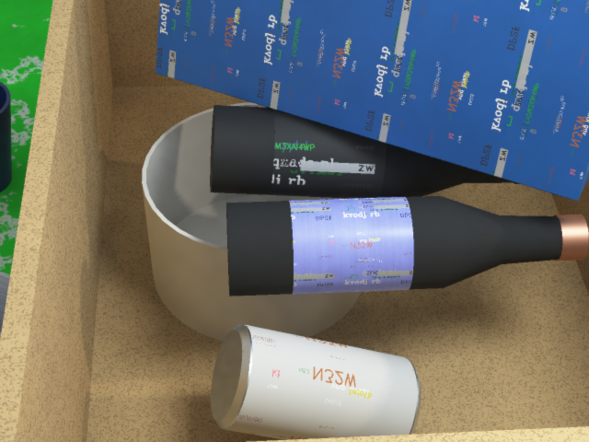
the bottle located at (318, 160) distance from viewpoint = 76.4 cm
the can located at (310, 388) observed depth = 70.0 cm
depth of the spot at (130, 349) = 82.6 cm
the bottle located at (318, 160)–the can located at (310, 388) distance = 15.6 cm
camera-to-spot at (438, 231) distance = 71.5 cm
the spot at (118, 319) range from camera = 84.8 cm
